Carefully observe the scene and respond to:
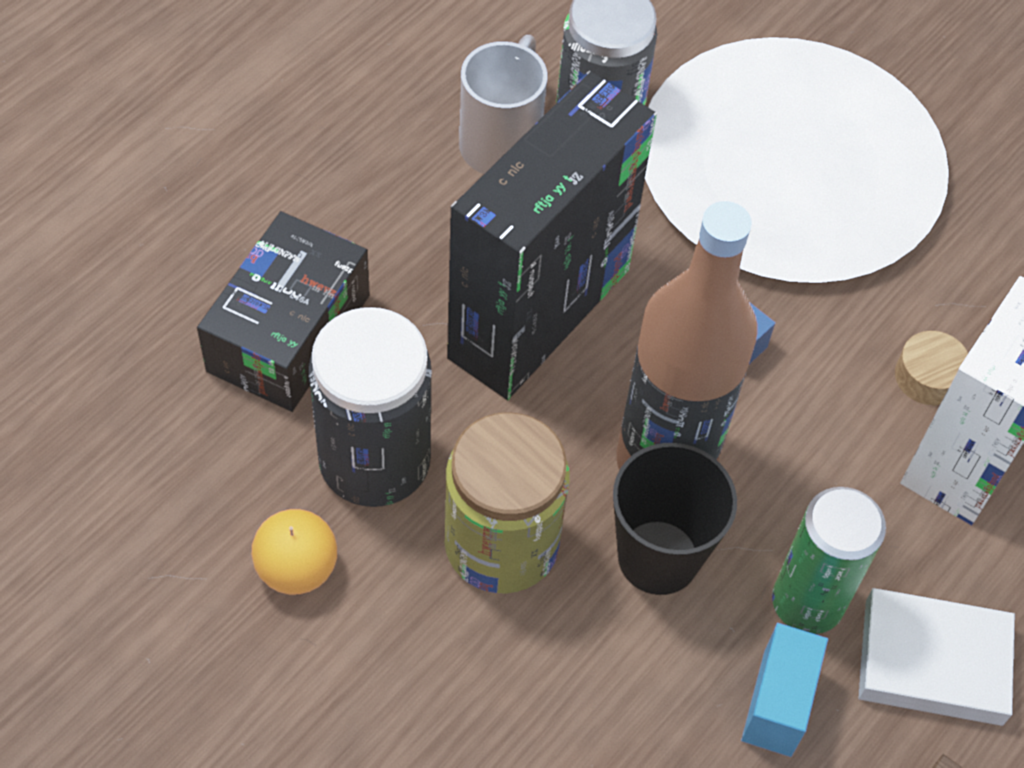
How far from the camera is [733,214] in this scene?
1.036 m

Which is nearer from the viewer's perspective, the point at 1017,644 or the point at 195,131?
the point at 1017,644

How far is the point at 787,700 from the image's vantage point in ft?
3.740

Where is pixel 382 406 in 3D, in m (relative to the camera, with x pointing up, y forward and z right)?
(-0.015, 1.136, -0.086)

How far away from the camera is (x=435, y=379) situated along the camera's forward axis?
1.318 meters

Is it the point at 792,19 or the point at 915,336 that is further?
the point at 792,19

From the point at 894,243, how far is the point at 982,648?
35.5cm

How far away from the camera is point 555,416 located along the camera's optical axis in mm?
1305

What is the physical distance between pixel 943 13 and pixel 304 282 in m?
0.657

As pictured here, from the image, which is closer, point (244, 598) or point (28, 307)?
point (244, 598)

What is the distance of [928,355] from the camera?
4.327 feet

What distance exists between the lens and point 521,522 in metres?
1.134

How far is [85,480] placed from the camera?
4.131 ft

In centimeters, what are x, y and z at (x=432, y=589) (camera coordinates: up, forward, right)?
(-14.8, 122.7, -5.7)

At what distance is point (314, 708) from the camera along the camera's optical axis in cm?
117.7

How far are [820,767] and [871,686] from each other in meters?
0.066

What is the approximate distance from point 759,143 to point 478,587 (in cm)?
47.8
